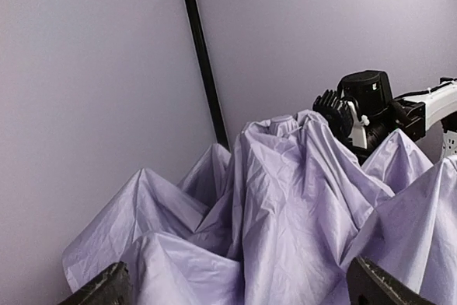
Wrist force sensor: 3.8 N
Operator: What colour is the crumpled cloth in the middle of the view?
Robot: Light purple
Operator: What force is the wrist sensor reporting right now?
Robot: The wrist sensor is reporting 3.8 N.
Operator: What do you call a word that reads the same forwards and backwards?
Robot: A palindrome
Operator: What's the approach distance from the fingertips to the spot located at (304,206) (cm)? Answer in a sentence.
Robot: To be level with the spot located at (304,206), the gripper must still advance 11.1cm.
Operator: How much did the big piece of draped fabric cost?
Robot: The photo can't tell me what the fabric cost.
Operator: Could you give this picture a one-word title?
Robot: Folds
